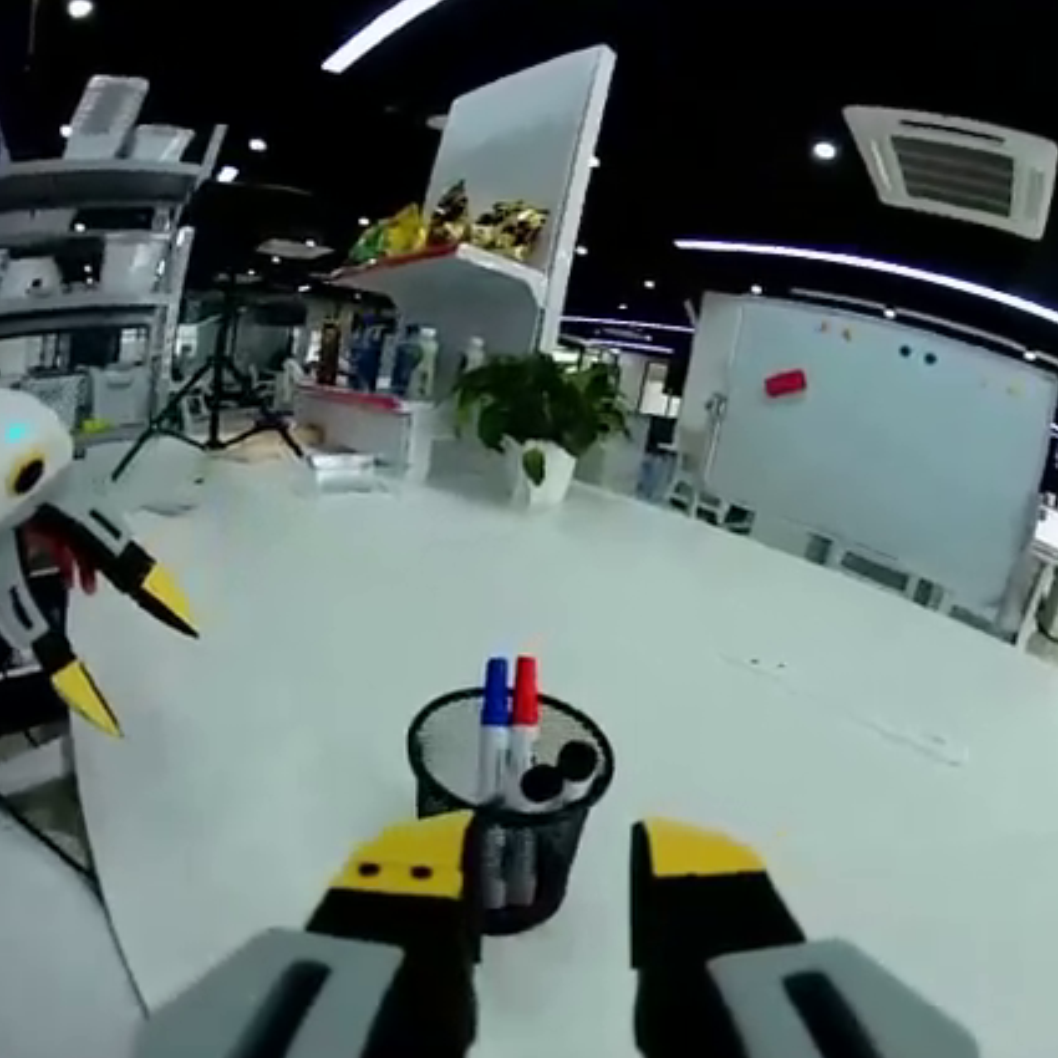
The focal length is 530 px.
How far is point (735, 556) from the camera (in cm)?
94.7
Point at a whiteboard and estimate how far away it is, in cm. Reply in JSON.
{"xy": [912, 444], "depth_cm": 104.2}
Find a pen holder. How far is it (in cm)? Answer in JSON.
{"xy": [524, 852], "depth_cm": 19.0}
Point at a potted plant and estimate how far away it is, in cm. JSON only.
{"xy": [541, 416], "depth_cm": 92.9}
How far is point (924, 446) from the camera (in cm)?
102.4
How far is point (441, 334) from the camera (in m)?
1.42
